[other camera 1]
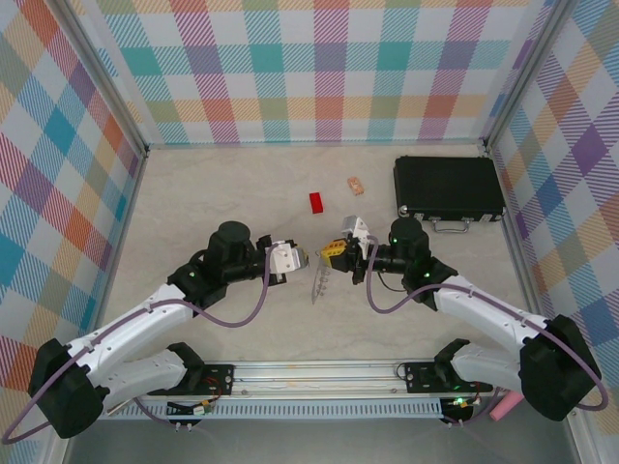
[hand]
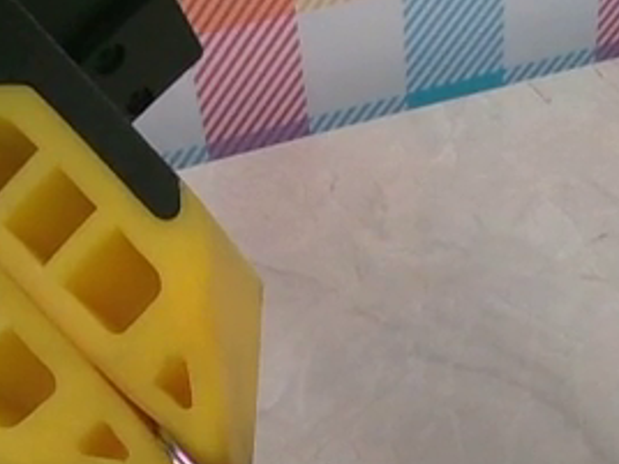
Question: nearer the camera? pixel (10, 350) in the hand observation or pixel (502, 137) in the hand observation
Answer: Pixel (10, 350) in the hand observation is closer to the camera.

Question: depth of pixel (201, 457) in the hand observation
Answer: The camera is 113 mm from pixel (201, 457) in the hand observation.

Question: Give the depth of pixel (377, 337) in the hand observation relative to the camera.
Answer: Around 487 mm.

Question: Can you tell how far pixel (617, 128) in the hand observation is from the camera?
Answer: About 658 mm from the camera.

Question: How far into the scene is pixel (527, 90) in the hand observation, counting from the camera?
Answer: Looks like 729 mm.

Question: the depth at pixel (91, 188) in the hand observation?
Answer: Approximately 116 mm.

